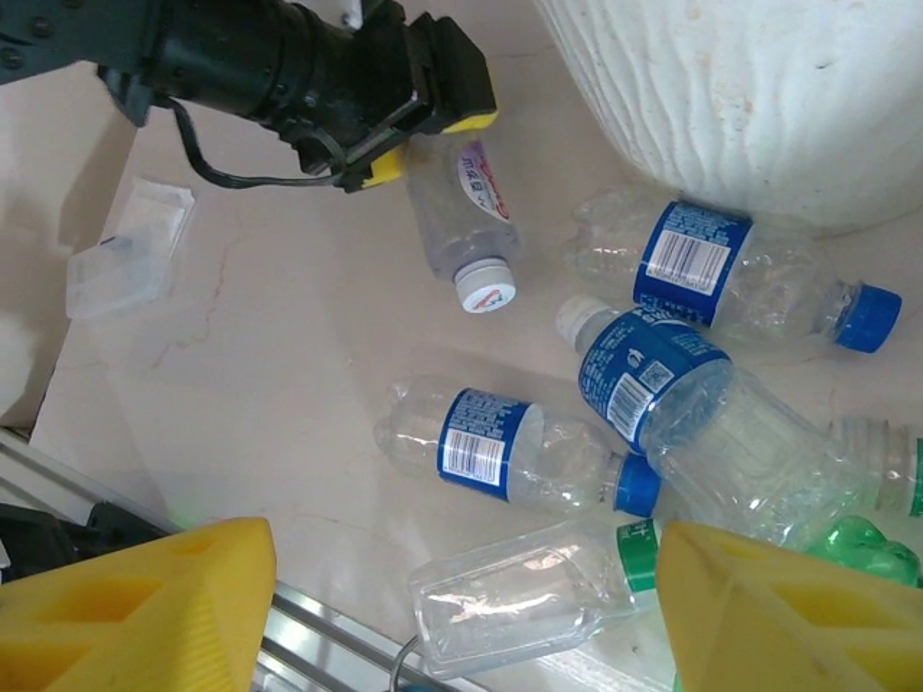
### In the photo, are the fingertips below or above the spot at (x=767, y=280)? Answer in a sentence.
In the photo, the fingertips are below the spot at (x=767, y=280).

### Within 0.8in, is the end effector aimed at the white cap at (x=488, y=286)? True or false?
False

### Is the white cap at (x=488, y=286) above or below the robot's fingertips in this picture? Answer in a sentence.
The white cap at (x=488, y=286) appears above the robot's fingertips in the picture.

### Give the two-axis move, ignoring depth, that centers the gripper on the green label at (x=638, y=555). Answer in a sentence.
Before approaching the green label at (x=638, y=555), the arm must first move 3.2in to the right and 5.2in down.

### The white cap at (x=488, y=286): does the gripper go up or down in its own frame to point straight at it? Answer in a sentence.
In gripper coordinates, the vertical direction toward the white cap at (x=488, y=286) is down.

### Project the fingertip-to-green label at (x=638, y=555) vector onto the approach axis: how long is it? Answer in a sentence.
Along where the gripper points, the separation between its tips and the green label at (x=638, y=555) is 4.8in.

